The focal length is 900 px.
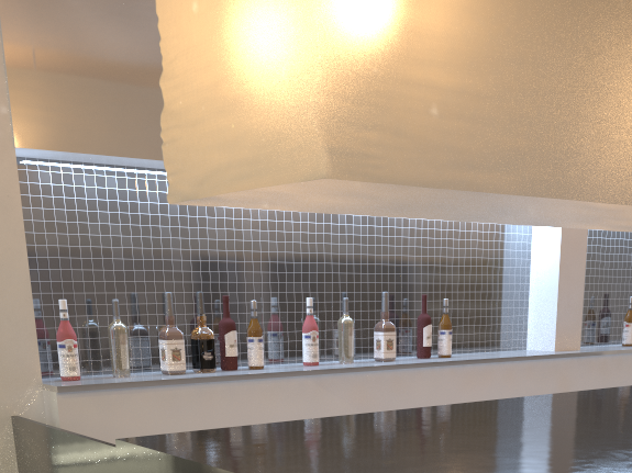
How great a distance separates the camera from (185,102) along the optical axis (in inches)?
61.8

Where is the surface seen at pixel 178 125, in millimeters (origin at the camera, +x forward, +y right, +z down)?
(1583, -210, -155)

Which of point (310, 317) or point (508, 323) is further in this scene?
point (508, 323)

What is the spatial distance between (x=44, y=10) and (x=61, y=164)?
0.98 feet

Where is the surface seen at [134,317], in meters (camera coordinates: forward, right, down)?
(2.34, -0.45, 0.20)

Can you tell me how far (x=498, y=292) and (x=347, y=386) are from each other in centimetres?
84

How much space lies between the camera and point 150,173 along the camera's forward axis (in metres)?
2.40

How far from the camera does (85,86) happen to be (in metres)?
2.19

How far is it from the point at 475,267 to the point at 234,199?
147cm

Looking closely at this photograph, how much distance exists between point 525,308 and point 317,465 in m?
2.00

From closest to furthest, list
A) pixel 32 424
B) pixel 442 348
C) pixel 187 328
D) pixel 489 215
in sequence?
pixel 32 424 < pixel 489 215 < pixel 187 328 < pixel 442 348

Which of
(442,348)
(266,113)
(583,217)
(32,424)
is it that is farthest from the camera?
(442,348)

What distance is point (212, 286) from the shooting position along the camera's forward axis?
2.47 meters

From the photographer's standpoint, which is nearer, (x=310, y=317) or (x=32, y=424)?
(x=32, y=424)

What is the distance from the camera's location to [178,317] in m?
2.41

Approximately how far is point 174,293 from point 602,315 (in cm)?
172

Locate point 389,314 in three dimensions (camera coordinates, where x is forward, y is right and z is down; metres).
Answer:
(2.81, 0.22, 0.22)

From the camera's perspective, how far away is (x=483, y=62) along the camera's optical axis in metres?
1.44

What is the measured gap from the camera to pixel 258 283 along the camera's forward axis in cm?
255

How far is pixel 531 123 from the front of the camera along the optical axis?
1.50 m

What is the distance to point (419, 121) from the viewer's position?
1372 mm

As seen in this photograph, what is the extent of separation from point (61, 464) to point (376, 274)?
4.10 feet

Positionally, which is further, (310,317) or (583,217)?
(310,317)
